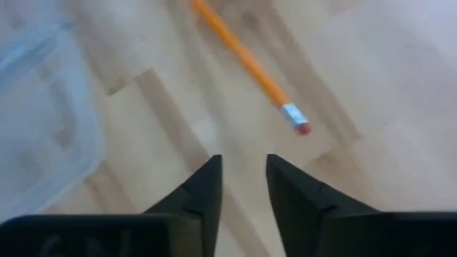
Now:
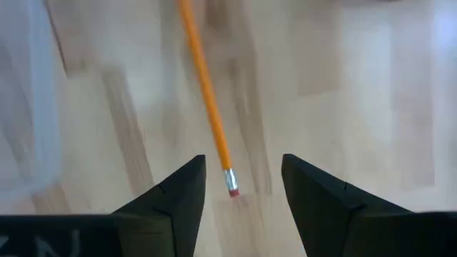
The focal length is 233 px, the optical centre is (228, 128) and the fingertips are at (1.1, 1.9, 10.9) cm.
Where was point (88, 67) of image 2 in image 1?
[125, 83]
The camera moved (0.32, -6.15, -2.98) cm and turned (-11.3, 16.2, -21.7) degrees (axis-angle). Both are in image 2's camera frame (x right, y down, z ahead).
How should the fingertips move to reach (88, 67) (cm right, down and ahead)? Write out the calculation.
In image 1: (125, 83)
Lens distortion: small
Corrected for the turn = (125, 83) rotated by (11.3, -16.2, 21.7) degrees = (63, -41)
Shift in y = -41 - 67 = -108 px
Pixels from centre = -41 - 128 = -169 px
Depth = (focal length * move down - pixels from centre * move ahead) / shift = (233 * (-6.15) - (-169) * (-2.98)) / (-108) = (-1432.95 - 503.62) / (-108) = -1936.57 / (-108) = 17.9 cm
Right of the camera = (x - centre x) * depth / focal length = (88 - 228) * 17.9 / 233 = -10.8 cm
Down from the camera = (y - centre y) * depth / focal length = (67 - 128) * 17.9 / 233 = -4.7 cm
From the fingertips = (right, down, depth) - fingertips = (-10.8, -4.7, 17.9) - (1.1, 1.9, 10.9) = (-11.9, -6.6, 7.0) cm
If I closed now, would that point be between the fingertips? no
